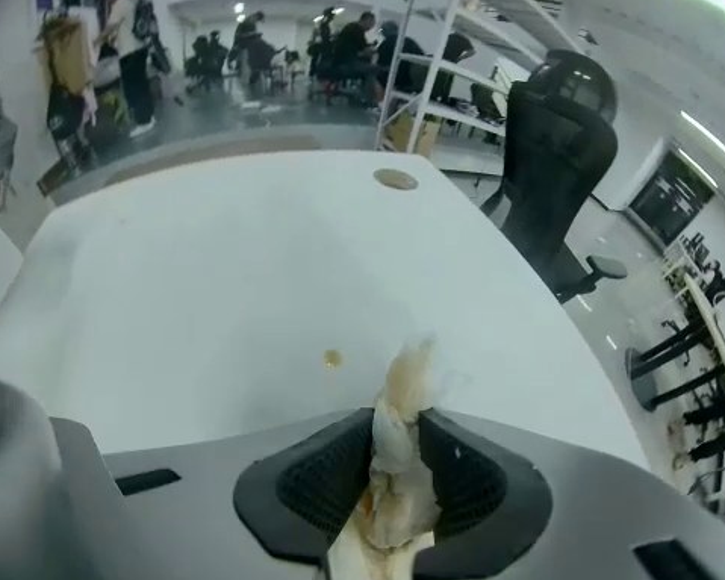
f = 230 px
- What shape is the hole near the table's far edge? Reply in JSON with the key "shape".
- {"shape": "round"}
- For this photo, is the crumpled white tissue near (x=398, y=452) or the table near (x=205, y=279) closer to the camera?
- The crumpled white tissue.
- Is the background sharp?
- No, the background is somewhat blurry and distorted by the wide-angle lens.
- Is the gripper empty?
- No, it is holding something crumpled and whitish.
